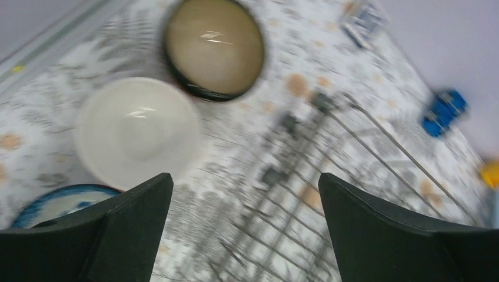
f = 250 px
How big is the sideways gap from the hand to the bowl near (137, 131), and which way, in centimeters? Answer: Roughly 14 centimeters left.
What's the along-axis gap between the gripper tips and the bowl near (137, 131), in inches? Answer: The bowl near (137, 131) is 5 inches ahead.
